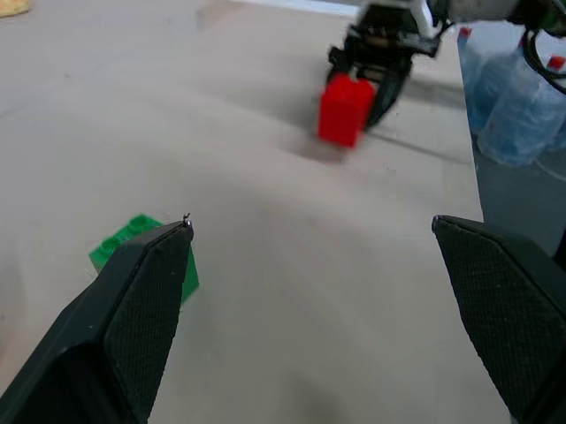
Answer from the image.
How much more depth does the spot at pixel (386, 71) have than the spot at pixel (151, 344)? 24.1 cm
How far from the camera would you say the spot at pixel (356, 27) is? 31.6 cm
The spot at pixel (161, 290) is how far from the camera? 7.7 cm
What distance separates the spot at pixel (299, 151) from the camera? 28.7 cm
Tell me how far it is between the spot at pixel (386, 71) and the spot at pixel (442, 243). 25.8 cm
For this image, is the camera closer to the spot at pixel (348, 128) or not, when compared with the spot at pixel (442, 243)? no
